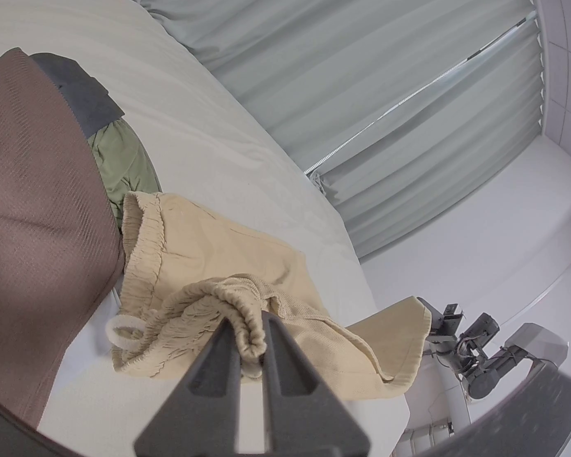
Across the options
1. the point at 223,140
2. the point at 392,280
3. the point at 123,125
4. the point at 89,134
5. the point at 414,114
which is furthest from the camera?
the point at 392,280

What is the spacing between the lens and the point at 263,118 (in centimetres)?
109.9

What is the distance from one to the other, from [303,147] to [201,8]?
948 millimetres

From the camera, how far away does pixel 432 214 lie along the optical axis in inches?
76.00

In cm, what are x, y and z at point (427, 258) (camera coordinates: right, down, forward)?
(141.8, 32.1, 197.2)

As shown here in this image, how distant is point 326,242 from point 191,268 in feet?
2.453

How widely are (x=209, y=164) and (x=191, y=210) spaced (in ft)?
0.641

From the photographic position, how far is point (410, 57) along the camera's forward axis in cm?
90.9

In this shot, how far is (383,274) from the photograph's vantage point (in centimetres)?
214.9

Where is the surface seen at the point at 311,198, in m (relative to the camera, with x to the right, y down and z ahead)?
(0.144, -0.158, 1.143)

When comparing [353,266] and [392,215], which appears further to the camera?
[392,215]

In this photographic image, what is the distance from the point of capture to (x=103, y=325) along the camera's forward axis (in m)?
0.121

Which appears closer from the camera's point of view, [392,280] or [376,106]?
[376,106]

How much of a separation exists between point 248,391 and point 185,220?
0.749ft

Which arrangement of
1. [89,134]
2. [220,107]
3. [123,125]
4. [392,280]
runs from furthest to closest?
[392,280], [220,107], [123,125], [89,134]

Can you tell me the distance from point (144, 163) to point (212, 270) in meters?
0.156

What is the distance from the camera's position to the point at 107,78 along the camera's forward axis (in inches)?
8.90

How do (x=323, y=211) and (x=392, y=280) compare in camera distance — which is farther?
(x=392, y=280)

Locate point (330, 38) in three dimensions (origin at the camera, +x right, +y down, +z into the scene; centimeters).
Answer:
(26.2, -91.3, 81.1)

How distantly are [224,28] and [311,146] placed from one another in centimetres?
83.3

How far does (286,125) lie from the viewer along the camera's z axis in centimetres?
115.3

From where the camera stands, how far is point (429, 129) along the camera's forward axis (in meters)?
1.241

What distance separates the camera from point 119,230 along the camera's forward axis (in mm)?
173
